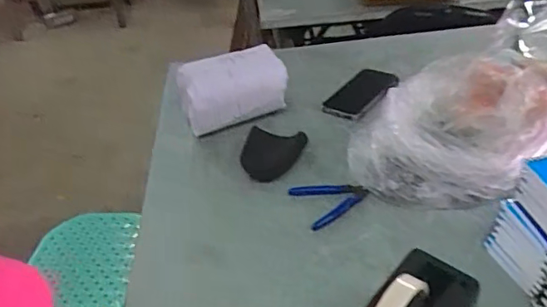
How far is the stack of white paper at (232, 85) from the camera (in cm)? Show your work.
Edge pixels: (182, 104), (287, 69)
Actual size ~ 20.3 cm
Size in pixels = sqrt((287 - 182)**2 + (104 - 69)**2) = 111 px
Focal length ~ 510 px
Depth = focal length * actual size / size in pixels = 510 * 20.3 / 111 = 93.3 cm
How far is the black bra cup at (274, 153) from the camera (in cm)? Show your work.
Edge pixels: (240, 153), (301, 153)
Actual size ~ 10.0 cm
Size in pixels = 301 - 240 = 61 px
Depth = focal length * actual size / size in pixels = 510 * 10.0 / 61 = 83.6 cm
